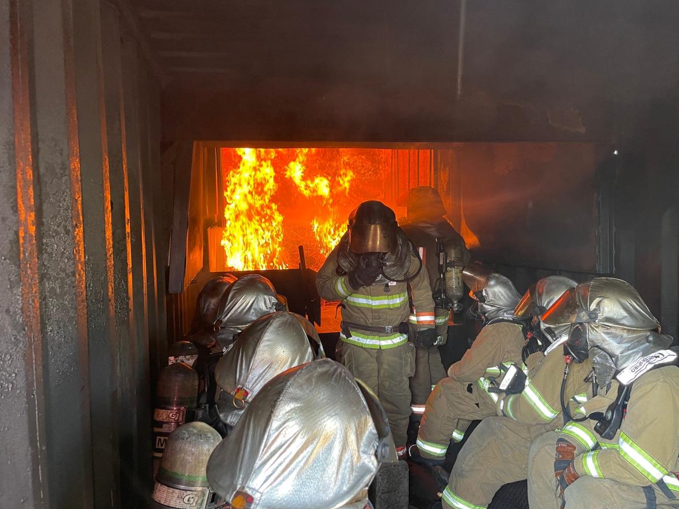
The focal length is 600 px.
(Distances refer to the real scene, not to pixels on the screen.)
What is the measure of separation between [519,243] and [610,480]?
4456 millimetres

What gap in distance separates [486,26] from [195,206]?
3322 mm

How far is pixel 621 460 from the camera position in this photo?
9.13ft

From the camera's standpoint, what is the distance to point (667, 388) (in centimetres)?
273

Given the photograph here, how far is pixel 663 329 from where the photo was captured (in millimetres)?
5165

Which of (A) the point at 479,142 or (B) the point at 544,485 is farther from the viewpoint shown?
(A) the point at 479,142

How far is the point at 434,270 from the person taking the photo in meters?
6.34

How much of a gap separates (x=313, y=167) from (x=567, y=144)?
7230 millimetres

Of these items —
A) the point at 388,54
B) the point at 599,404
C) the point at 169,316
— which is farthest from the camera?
the point at 169,316

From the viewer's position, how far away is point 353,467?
1.69 m

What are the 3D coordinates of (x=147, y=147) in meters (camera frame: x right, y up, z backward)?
(-1.46, 0.81, -4.59)

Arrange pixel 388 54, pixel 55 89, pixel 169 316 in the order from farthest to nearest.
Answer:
pixel 169 316 > pixel 388 54 > pixel 55 89

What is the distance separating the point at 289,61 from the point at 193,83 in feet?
3.30

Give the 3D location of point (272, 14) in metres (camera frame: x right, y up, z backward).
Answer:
(-0.44, 1.60, -4.01)

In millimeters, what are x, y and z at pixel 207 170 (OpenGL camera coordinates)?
(-1770, 1129, -8084)

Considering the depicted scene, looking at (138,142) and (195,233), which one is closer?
(138,142)

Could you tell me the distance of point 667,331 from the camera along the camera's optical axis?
16.9 feet

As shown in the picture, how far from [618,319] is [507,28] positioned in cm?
249

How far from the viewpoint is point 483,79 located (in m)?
5.12

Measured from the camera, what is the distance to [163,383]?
11.6 ft

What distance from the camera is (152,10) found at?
3932mm

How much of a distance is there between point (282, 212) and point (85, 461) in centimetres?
1008

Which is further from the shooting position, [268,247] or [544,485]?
[268,247]
